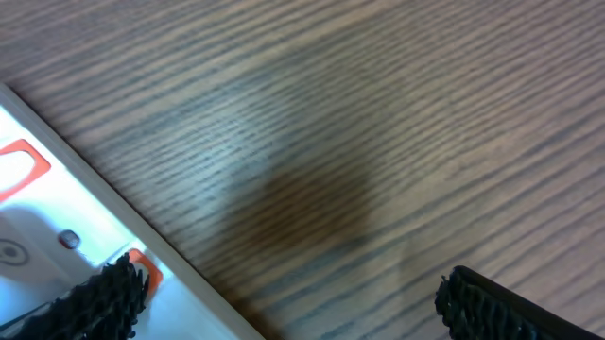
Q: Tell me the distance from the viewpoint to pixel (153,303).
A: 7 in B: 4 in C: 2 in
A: B
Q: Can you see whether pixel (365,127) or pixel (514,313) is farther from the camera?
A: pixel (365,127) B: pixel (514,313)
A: A
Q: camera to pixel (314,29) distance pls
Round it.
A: 5 in.
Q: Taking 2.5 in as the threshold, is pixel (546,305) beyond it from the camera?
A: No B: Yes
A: B
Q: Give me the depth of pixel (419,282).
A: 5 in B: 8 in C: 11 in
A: A
